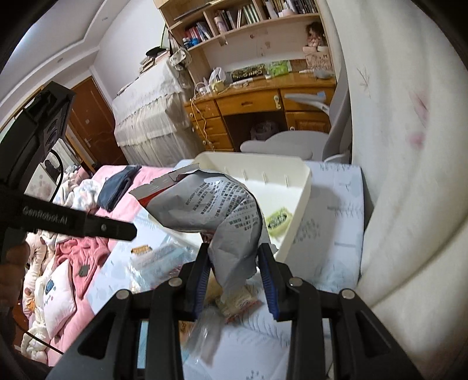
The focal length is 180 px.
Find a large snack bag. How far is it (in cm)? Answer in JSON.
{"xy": [211, 201], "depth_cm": 11.1}
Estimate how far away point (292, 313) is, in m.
0.06
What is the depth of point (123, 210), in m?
0.90
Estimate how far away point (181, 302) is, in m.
0.07
